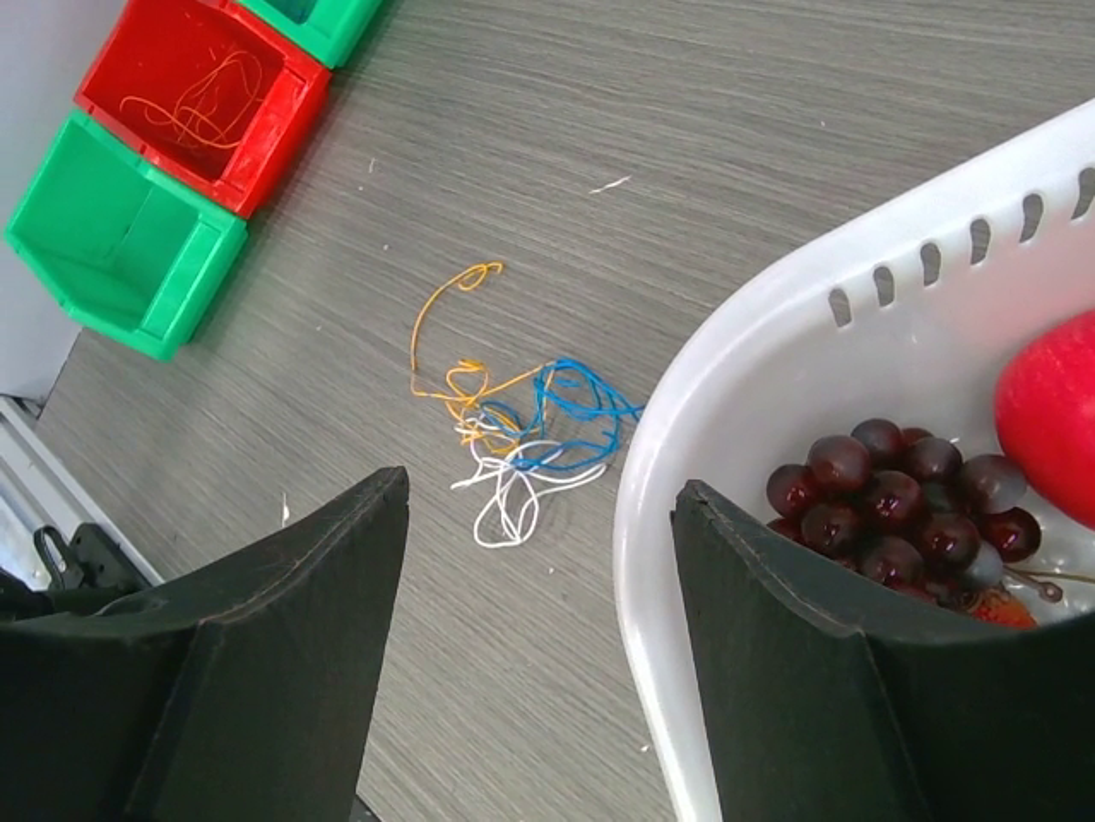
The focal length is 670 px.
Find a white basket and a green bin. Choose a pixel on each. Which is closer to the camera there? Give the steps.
White basket: pixel (770, 377), depth: about 19.1 cm
Green bin: pixel (130, 249), depth: about 57.2 cm
Depths: 19.1 < 57.2
Closer: white basket
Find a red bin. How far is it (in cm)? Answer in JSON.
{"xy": [207, 93], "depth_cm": 55.5}
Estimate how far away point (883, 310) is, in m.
0.184
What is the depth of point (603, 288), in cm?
36.7
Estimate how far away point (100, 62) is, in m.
0.502
